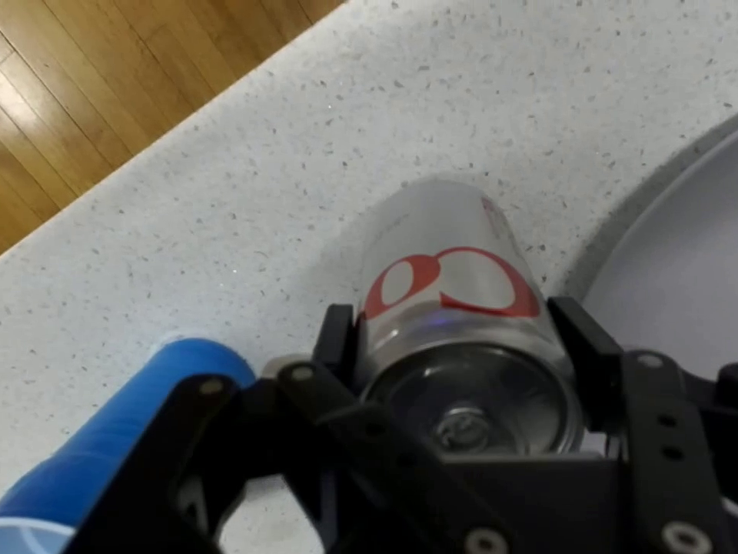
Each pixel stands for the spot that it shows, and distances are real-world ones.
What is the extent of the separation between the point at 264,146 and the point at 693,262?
0.575 ft

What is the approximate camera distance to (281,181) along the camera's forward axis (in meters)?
0.231

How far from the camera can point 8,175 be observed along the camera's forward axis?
1216 millimetres

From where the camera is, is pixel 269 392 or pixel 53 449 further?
pixel 53 449

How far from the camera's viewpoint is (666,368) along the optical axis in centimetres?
11.9

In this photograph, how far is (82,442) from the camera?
0.205 meters

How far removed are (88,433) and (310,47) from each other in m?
0.168

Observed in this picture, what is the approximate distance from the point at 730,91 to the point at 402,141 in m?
0.114

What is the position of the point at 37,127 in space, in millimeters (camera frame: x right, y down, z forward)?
(-702, -316, 1155)

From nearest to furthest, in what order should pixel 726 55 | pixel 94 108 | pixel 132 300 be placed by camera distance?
1. pixel 726 55
2. pixel 132 300
3. pixel 94 108

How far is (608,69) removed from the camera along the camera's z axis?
0.199 meters

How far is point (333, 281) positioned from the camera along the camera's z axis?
0.251 metres

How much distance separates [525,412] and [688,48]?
142 mm

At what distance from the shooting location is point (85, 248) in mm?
256

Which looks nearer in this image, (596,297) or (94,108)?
(596,297)

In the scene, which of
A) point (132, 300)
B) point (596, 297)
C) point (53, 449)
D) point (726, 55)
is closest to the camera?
point (726, 55)

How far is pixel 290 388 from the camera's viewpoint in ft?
0.384

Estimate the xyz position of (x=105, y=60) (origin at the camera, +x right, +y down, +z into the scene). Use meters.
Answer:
(-0.515, -0.423, 1.072)

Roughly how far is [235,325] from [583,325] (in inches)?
6.70

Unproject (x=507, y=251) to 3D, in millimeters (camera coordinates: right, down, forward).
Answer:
(41, -8, 169)

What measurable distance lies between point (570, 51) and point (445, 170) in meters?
0.059

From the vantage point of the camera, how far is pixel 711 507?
2.95 inches

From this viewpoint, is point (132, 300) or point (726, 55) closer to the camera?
point (726, 55)
